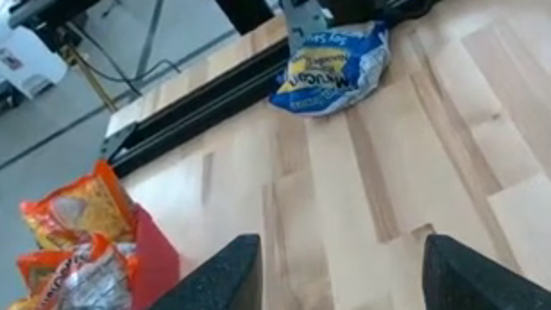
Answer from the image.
What is the distance between the camera and the blue noodle packet seen at (340, 61), in millimeters? Number only. 594
How wide does the hand have to open to take the blue noodle packet seen at (340, 61), in millimeters? Number only. 107
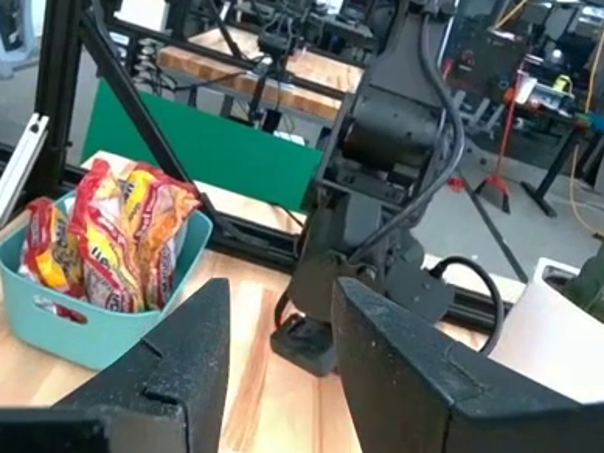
What is the distance between the camera and the white pot seen at (570, 352), in millimeters? Number only. 464
